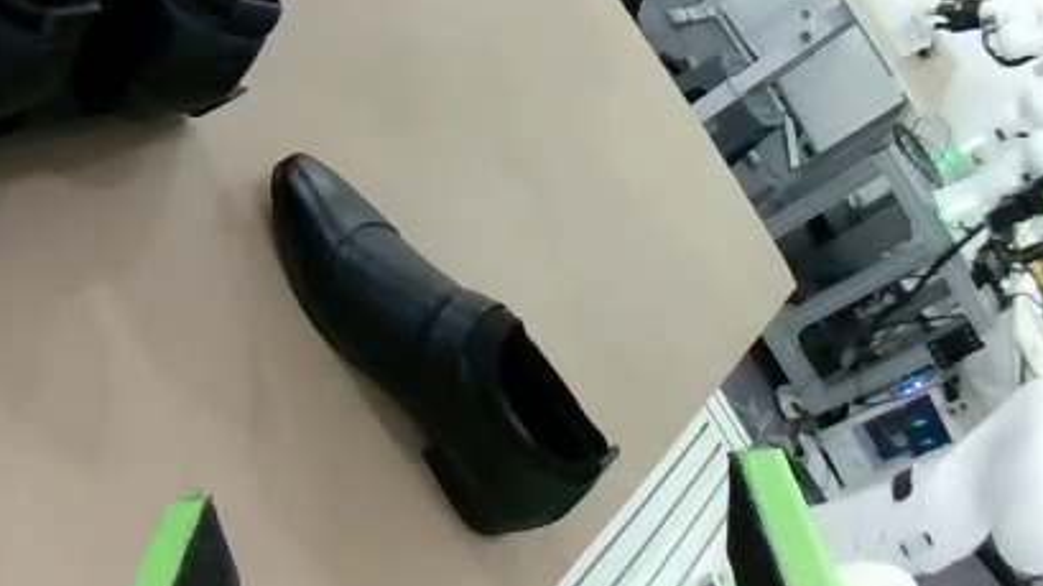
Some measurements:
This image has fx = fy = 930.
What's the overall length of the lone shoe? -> around 27.0 cm
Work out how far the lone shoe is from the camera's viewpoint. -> around 51.3 cm
